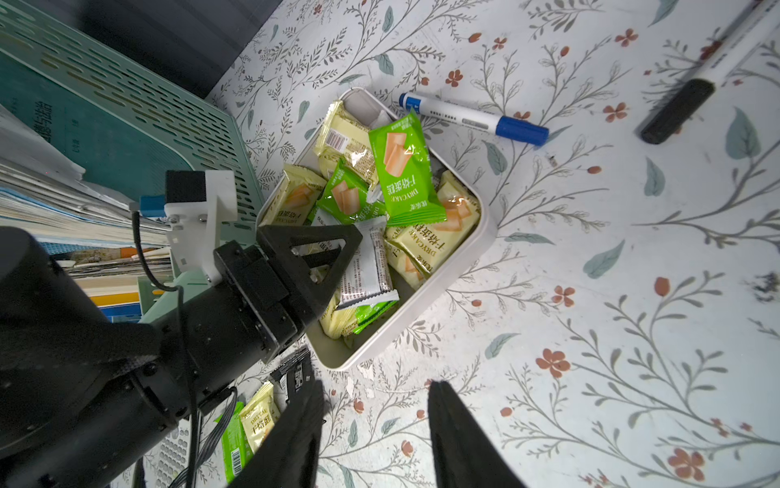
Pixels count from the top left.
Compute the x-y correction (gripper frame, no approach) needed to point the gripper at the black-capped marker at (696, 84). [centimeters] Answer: The gripper should go 20.1 cm to the right and 9.2 cm up.
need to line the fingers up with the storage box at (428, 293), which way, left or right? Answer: Right for the storage box at (428, 293).
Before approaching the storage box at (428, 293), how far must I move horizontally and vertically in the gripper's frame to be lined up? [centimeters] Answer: The sideways and vertical offset from the gripper's axis to the storage box at (428, 293) is 3.8 cm to the right and 4.5 cm down.
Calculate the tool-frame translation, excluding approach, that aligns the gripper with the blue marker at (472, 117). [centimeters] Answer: Aligning the claw with the blue marker at (472, 117) in the end effector's frame takes 8.1 cm to the right and 7.0 cm up.
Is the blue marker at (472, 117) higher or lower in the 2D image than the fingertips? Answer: In the 2D image, the blue marker at (472, 117) appears higher than the fingertips.
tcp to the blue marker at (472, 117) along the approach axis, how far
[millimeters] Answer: About 201 mm along the axis.
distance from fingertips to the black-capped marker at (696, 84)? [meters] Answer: 0.259 m in a straight line.
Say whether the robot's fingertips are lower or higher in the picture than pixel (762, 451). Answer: In the picture, the robot's fingertips appear higher than pixel (762, 451).
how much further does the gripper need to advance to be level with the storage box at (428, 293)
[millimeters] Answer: 114 mm from the fingertips.
